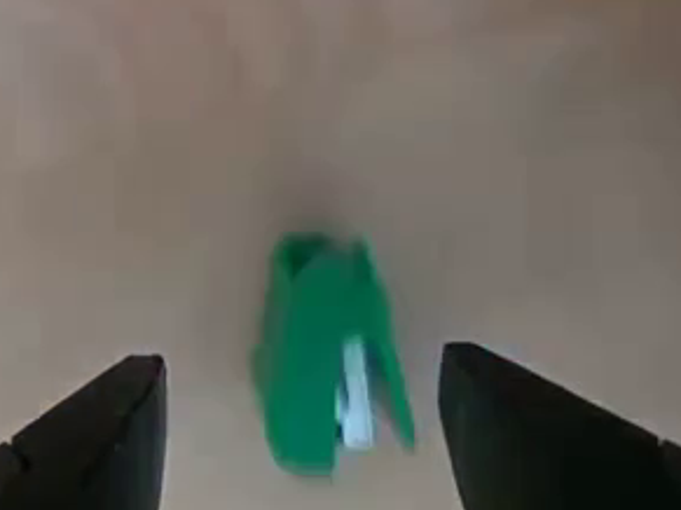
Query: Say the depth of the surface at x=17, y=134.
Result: 4.5 inches.
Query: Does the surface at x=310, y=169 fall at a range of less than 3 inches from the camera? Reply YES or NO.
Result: NO.
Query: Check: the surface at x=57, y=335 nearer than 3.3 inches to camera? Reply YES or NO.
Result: NO.
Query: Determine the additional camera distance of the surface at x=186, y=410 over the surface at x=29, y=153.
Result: 0.9 inches.
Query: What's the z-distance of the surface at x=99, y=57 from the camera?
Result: 4.4 inches.
